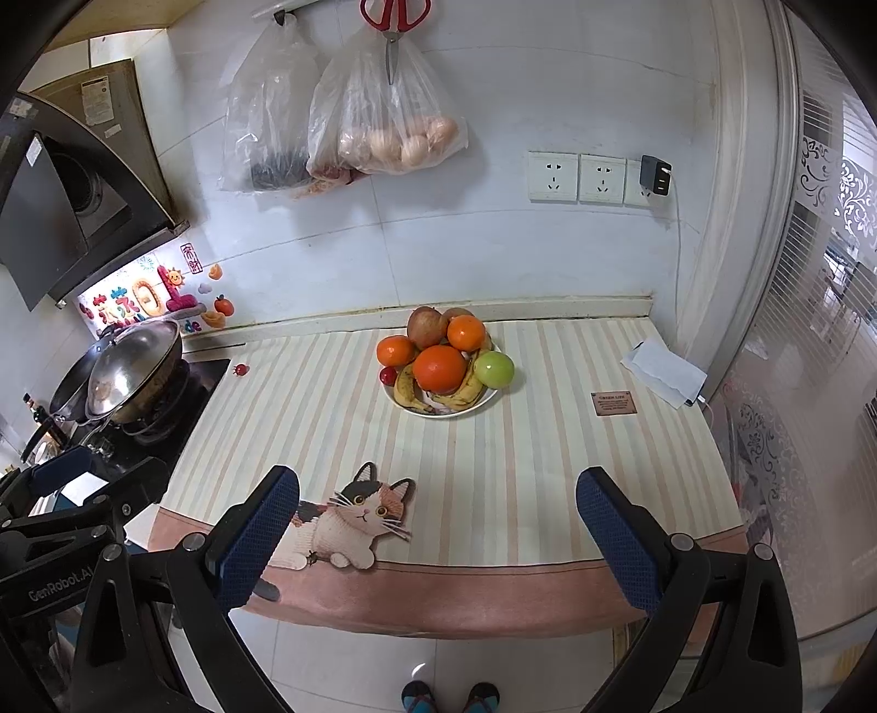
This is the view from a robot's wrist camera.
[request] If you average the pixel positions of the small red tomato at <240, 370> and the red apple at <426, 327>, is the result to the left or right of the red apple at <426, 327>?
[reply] Left
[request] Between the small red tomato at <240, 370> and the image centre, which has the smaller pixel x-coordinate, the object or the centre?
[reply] The object
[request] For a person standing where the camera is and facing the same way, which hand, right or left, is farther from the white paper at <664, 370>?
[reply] Left
